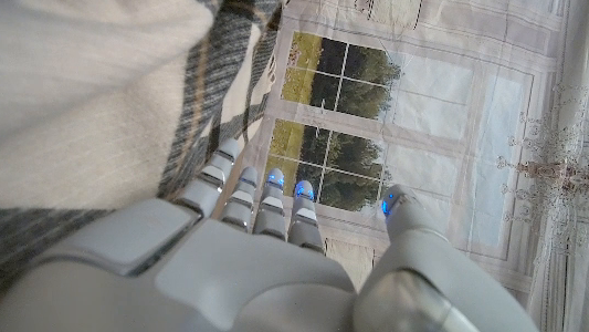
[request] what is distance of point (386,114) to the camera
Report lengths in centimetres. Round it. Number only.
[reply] 55
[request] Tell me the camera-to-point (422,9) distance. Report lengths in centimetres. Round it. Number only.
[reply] 57
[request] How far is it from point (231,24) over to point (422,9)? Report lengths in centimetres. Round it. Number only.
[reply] 57
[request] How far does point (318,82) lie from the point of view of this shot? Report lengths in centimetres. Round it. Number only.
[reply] 56
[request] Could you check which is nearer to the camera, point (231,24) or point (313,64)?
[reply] point (231,24)
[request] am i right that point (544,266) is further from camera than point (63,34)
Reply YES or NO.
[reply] YES.
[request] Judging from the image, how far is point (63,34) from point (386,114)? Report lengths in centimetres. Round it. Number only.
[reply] 56
